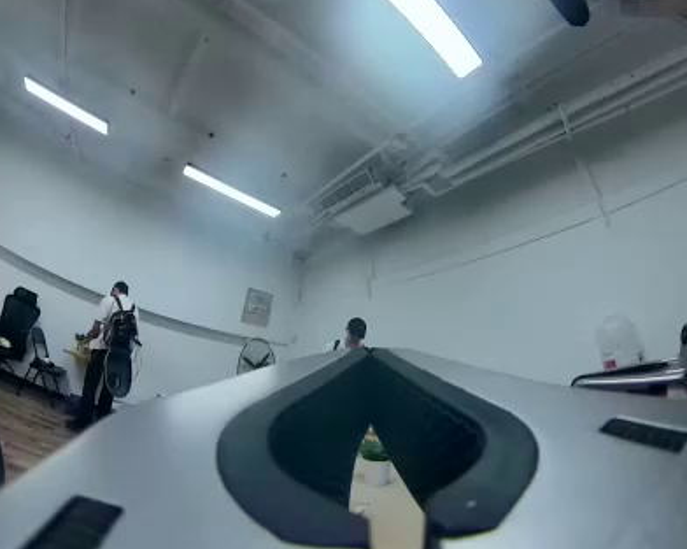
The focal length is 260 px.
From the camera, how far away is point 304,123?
2.64 m

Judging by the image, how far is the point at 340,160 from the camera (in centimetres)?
313.4

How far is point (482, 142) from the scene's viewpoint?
8.035ft

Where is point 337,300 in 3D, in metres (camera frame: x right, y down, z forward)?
(-0.095, 0.402, 4.076)

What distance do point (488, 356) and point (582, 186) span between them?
176.0 cm

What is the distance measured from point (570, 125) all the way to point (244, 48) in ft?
9.31

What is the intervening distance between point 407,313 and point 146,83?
13.124 ft

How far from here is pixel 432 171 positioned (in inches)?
91.22

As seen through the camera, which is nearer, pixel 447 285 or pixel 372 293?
pixel 447 285

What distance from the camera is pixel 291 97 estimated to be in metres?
2.32

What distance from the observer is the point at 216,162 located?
3315 mm

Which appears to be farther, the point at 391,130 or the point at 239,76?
the point at 391,130

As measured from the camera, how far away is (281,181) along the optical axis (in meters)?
3.64

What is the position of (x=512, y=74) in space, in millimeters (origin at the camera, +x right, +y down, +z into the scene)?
(1582, -1835, 1714)

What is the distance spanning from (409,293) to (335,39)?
2.75 meters

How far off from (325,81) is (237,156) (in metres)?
1.66

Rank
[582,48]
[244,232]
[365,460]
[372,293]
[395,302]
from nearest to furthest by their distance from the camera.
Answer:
[365,460] → [582,48] → [395,302] → [372,293] → [244,232]

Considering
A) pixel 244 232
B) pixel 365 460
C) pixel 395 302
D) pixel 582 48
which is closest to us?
pixel 365 460

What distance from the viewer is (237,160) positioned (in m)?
3.28

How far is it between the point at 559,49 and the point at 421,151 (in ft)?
5.75

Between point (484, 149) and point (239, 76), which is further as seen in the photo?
point (239, 76)

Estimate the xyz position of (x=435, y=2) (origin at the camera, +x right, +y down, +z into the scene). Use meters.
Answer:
(0.474, -1.474, 0.914)

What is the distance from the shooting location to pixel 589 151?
1.62 meters
